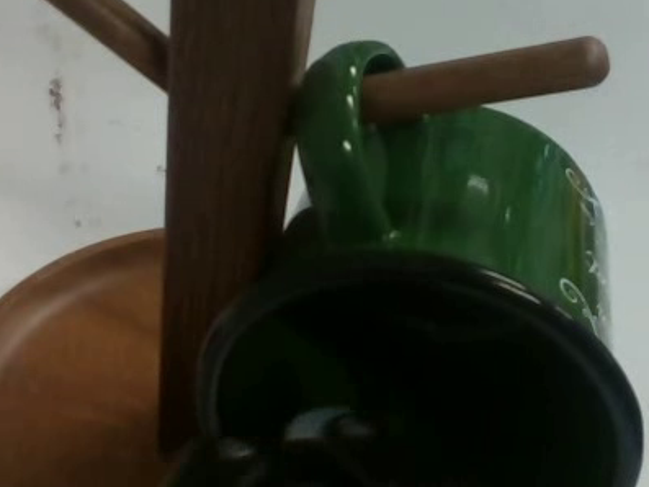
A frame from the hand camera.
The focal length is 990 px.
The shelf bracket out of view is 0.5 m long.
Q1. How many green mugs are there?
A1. There is one green mug.

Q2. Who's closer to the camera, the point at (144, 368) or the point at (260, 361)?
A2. The point at (260, 361)

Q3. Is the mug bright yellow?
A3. No, it's green.

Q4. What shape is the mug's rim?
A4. Round.

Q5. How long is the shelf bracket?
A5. 0.5 m.

